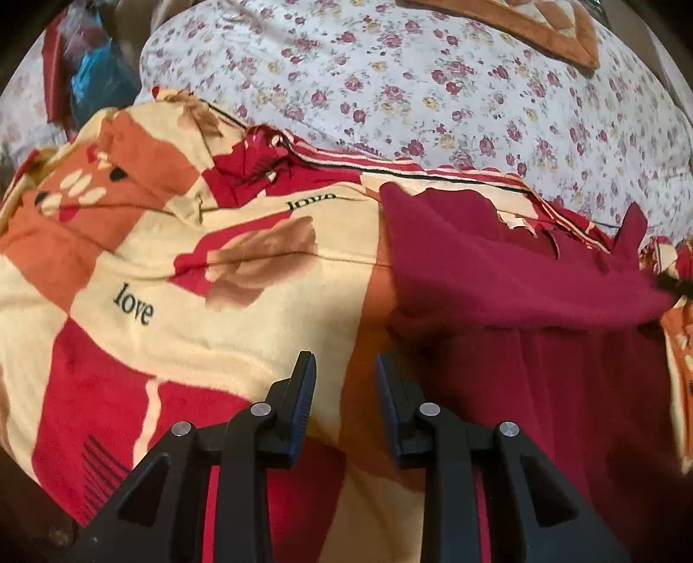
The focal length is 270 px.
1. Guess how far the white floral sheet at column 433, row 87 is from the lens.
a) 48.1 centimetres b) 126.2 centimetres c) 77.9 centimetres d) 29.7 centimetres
d) 29.7 centimetres
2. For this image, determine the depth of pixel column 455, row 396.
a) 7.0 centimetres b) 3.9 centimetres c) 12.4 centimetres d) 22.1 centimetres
c) 12.4 centimetres
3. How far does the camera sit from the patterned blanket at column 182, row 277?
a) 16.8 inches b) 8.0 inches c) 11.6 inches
b) 8.0 inches
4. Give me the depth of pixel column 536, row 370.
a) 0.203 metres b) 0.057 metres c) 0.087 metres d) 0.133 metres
d) 0.133 metres
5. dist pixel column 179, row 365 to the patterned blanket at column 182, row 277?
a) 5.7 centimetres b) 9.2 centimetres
b) 9.2 centimetres
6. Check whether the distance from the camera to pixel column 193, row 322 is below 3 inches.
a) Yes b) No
b) No
